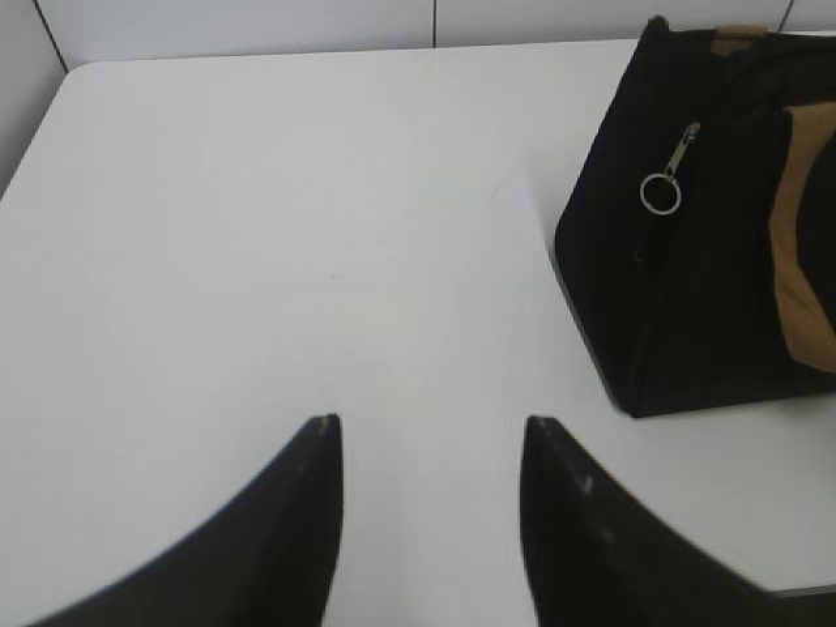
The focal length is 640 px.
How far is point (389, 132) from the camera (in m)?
0.604
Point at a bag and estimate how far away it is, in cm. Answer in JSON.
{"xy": [695, 238], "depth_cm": 32.7}
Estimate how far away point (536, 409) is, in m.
0.392
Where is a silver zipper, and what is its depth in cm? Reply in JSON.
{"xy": [692, 129], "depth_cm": 32.0}
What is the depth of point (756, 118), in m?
0.291
